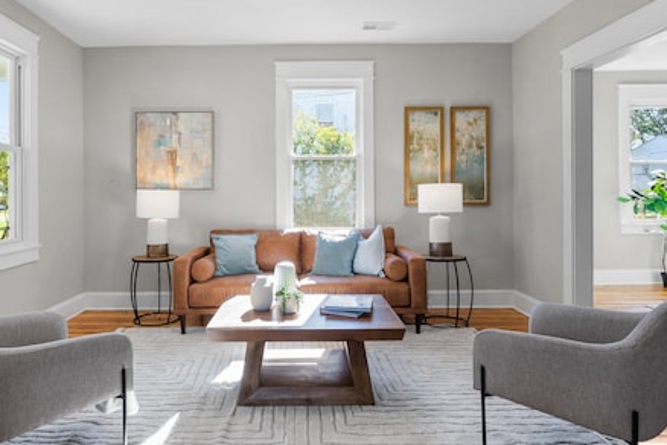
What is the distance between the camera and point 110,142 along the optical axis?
4954mm

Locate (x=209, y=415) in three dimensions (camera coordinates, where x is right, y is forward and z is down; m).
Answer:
(-0.67, 2.71, 1.02)

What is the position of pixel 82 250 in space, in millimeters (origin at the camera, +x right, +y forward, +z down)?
(-2558, 4977, 286)

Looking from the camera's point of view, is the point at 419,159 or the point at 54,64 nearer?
the point at 54,64

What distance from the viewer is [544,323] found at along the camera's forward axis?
8.74 feet

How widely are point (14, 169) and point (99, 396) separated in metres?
2.60

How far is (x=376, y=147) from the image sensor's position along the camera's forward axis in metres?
5.15

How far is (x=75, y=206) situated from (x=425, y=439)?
12.9 ft

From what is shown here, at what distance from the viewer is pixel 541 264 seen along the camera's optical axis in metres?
4.75

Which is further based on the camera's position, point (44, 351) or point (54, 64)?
point (54, 64)

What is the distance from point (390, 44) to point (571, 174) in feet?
7.04

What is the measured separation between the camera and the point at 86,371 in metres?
2.06

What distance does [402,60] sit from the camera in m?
5.11

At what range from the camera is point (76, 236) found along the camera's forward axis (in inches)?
190

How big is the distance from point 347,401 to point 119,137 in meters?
3.60

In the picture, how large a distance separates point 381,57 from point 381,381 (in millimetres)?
3250

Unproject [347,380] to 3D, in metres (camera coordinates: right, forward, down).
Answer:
(0.08, 3.07, 0.92)

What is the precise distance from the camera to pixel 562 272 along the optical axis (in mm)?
4336

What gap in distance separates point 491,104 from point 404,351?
9.05 ft

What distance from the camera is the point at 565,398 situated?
2129mm

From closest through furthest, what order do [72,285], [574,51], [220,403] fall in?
1. [220,403]
2. [574,51]
3. [72,285]

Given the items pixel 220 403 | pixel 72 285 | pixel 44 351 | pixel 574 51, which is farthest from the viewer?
pixel 72 285

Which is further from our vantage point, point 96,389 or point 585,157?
point 585,157
